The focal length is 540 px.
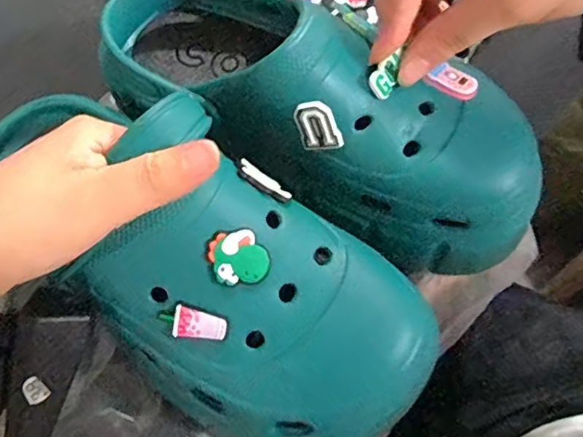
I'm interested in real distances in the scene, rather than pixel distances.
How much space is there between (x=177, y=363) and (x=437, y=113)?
0.171 metres

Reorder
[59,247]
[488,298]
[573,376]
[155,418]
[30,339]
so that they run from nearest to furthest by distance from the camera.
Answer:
[59,247] → [30,339] → [155,418] → [488,298] → [573,376]

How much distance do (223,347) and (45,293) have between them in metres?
0.088

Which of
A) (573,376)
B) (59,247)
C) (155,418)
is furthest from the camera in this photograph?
(573,376)

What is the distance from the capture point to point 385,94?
25.4 cm

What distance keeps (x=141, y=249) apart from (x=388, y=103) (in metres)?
0.133

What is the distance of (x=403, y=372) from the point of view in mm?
255

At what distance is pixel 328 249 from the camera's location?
0.245 metres

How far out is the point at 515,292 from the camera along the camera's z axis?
0.574m

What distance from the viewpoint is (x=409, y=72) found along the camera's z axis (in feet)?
0.843

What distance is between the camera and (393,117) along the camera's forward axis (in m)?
0.259

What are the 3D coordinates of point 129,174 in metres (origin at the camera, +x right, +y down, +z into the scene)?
(-0.062, -0.017, 0.204)

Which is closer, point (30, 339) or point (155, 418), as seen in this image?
point (30, 339)

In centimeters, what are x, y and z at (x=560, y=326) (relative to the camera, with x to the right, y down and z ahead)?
(27.4, 11.0, 55.8)

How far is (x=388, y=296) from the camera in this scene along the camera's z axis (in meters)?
0.251

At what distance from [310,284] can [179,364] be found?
6.9cm

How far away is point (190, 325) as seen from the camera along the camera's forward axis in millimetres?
235

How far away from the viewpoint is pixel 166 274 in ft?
0.773

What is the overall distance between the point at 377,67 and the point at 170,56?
138 mm

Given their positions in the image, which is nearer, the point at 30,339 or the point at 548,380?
the point at 30,339

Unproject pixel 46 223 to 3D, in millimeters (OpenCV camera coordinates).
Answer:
(-92, 2, 202)

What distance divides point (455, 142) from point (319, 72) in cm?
7.4

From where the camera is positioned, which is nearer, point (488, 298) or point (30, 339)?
point (30, 339)
